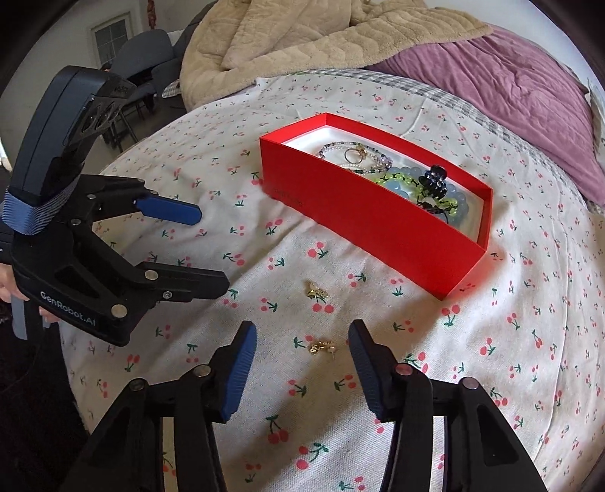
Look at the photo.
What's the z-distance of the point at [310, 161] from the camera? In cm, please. Seen from the camera, the point at [310, 161] lies at a depth of 14.6 centimetres.
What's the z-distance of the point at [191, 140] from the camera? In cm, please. Seen from the camera, the point at [191, 140] lies at a depth of 30.3 centimetres.
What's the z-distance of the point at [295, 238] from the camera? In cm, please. Seen from the camera, the point at [295, 238] lies at a depth of 17.7 centimetres.
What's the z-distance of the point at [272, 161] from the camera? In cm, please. Seen from the camera, the point at [272, 161] lies at a depth of 17.1 centimetres.
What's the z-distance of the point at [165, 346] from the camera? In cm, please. Seen from the camera, the point at [165, 346] lies at a depth of 12.5 centimetres.
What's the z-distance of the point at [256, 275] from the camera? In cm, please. Seen from the camera, the point at [256, 275] lies at a depth of 16.1 centimetres.
